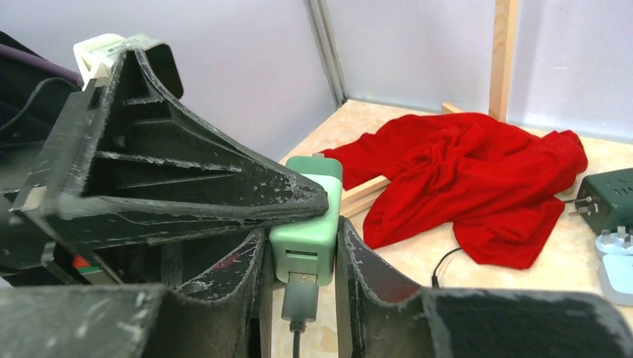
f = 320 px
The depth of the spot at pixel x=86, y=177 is 9.5 cm.
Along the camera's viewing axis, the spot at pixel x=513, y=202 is 40.1 cm out.
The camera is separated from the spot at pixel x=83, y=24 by 43.6 cm.
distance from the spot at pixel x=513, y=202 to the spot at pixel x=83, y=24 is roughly 61.7 cm
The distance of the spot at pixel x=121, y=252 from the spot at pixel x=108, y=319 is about 10.1 cm.
